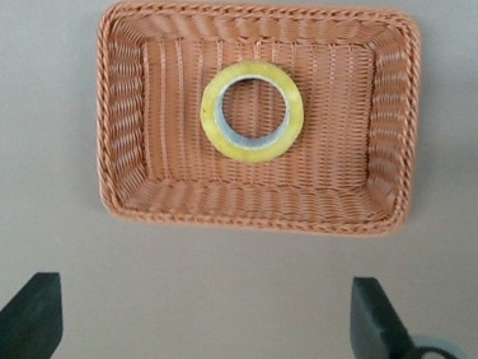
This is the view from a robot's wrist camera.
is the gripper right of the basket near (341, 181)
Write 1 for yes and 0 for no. 0
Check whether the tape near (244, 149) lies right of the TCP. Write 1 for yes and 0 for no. 1
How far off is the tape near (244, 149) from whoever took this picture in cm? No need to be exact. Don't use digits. fifty-five centimetres
